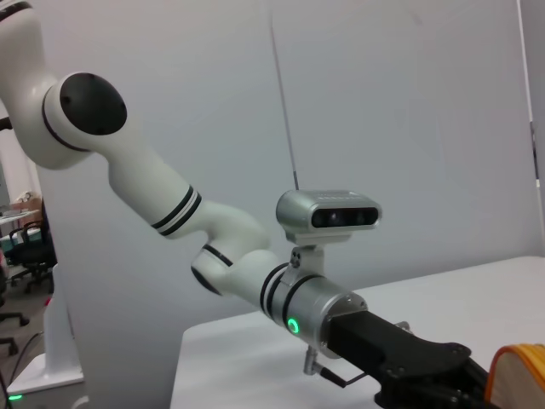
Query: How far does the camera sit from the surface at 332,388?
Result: Roughly 21.6 in.
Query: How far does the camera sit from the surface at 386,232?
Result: Roughly 35.3 in.
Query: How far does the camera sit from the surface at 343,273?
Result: Roughly 35.6 in.
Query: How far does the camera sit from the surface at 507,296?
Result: Roughly 27.9 in.
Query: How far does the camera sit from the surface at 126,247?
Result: Roughly 32.8 in.
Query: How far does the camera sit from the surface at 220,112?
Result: Roughly 33.5 in.
